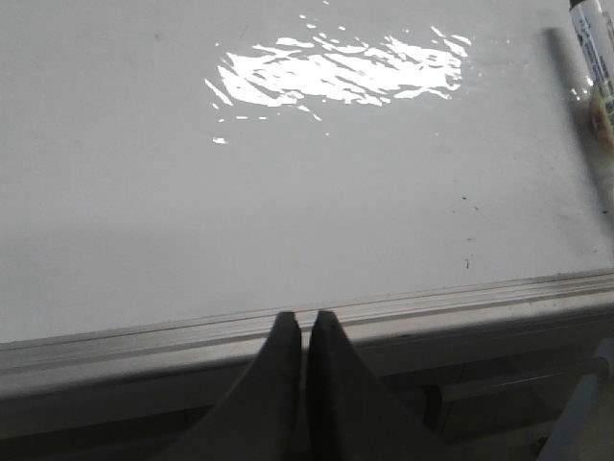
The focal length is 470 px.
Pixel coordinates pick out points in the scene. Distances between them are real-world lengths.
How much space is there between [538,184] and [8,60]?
0.793 ft

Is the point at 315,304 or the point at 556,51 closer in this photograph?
the point at 315,304

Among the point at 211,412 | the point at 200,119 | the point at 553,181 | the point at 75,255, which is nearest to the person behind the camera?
the point at 211,412

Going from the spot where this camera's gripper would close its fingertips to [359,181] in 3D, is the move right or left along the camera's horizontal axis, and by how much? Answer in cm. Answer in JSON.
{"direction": "right", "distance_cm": 2.4}

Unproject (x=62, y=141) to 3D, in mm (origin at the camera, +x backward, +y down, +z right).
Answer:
(-191, -28, -98)

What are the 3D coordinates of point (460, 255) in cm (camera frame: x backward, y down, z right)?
(-21.5, 2.0, 6.9)

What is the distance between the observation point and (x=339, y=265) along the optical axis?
0.663ft

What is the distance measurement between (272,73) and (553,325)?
17.1 centimetres

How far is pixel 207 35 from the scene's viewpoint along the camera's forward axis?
214 millimetres

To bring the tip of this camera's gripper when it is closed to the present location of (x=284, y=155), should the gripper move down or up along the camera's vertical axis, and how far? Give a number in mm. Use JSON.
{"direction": "up", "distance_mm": 58}

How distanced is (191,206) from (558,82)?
19.7 cm

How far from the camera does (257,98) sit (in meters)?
0.212

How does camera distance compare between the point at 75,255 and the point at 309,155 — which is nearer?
the point at 75,255

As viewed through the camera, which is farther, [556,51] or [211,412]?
[556,51]

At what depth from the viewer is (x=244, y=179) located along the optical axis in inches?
7.96

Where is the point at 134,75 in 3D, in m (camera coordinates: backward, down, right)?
(-0.203, -0.058, -0.074)

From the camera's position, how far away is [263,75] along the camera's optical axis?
21.5 centimetres

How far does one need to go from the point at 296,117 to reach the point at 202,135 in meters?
0.043

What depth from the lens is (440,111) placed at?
0.753 feet

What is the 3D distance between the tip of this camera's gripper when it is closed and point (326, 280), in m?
0.084

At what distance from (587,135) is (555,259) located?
0.228ft

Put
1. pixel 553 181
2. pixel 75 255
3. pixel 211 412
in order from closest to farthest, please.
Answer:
pixel 211 412
pixel 75 255
pixel 553 181

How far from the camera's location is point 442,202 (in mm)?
219

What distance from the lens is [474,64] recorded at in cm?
24.0

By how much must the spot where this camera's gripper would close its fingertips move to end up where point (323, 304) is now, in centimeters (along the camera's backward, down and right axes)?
(-8.0, 0.6, 0.7)

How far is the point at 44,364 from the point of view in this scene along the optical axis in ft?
0.551

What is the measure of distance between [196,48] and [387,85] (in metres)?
0.090
